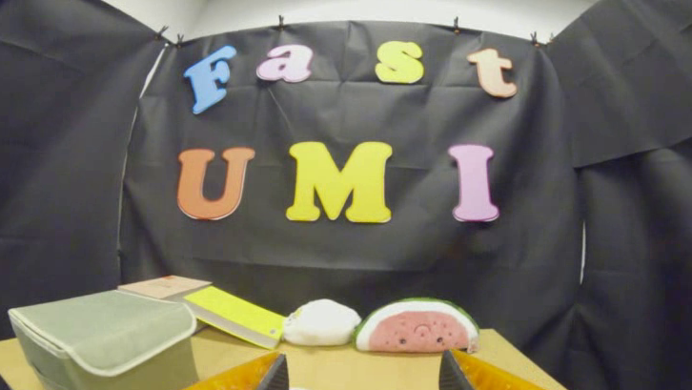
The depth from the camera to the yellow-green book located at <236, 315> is 65.0 centimetres.
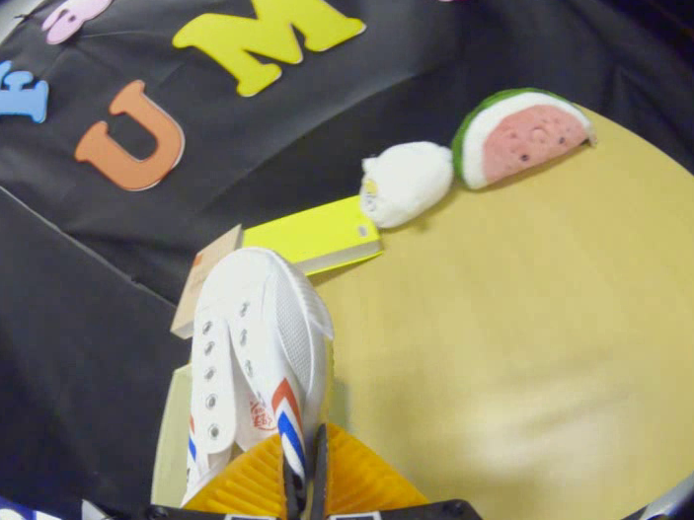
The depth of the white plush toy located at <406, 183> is 40.6 centimetres.
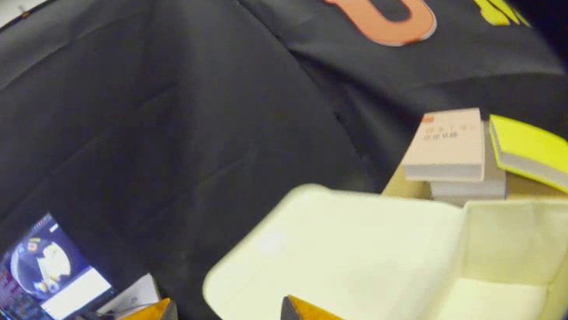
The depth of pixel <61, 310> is 32.7 centimetres.
